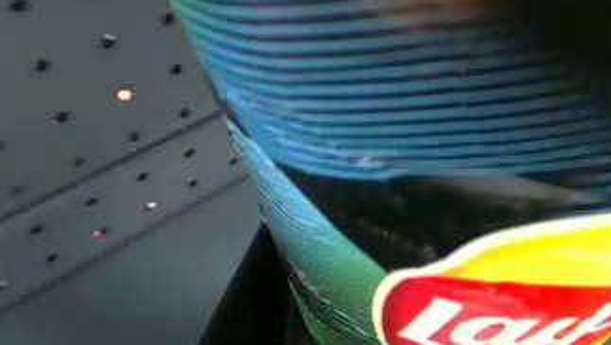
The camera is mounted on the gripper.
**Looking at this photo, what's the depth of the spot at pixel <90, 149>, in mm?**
Roughly 266 mm.

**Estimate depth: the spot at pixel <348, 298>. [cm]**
Roughly 6.5 cm.

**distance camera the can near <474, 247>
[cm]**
Roughly 5.2 cm.

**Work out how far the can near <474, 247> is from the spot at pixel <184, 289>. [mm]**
Roughly 254 mm.

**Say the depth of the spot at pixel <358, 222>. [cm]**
Roughly 5.4 cm.

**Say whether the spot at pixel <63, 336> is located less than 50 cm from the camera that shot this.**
Yes.

